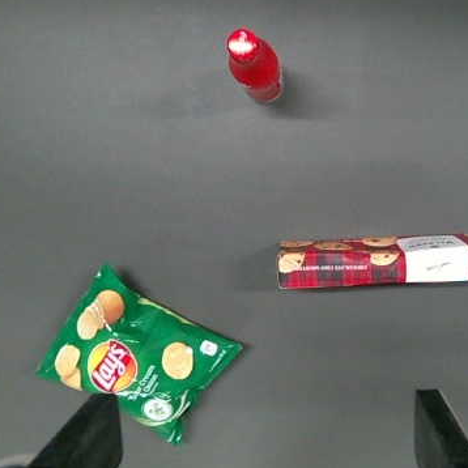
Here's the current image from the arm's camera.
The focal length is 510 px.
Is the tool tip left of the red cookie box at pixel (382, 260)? yep
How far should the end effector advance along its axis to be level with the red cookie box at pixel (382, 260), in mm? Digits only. 382
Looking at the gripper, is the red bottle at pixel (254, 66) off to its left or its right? left
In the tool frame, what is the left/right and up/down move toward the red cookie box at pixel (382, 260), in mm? right by 103, then down by 44
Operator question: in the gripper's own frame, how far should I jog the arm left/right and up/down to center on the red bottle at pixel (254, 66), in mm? left by 27, then up by 149
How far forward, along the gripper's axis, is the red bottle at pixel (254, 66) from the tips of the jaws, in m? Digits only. 0.321
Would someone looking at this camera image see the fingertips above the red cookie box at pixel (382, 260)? nope
